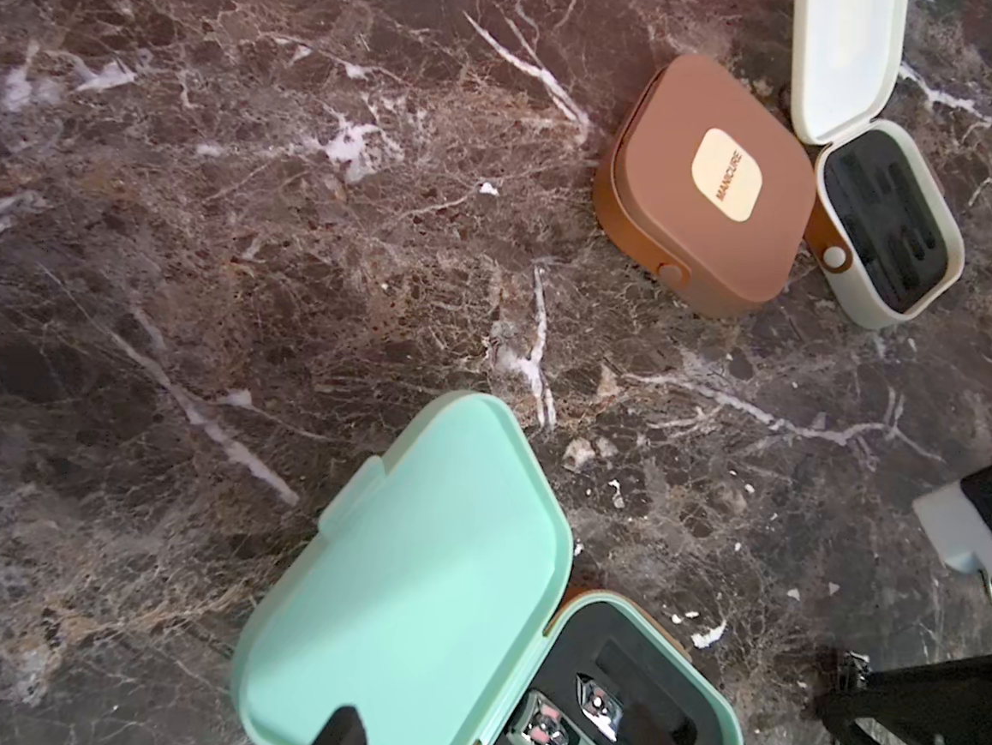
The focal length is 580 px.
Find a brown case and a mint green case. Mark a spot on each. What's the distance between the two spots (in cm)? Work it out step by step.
Brown case: pixel (702, 203), depth ≈ 28.0 cm
Mint green case: pixel (406, 625), depth ≈ 17.6 cm
Offset in the image plane ≈ 20.2 cm
Depth offset = 28.0 - 17.6 = 10.4 cm
Distance = √(offset in the image plane² + depth offset²) = √(20.2² + 10.4²) = 22.7 cm
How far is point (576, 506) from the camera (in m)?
0.26
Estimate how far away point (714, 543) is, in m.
0.28
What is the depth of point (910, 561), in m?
0.33
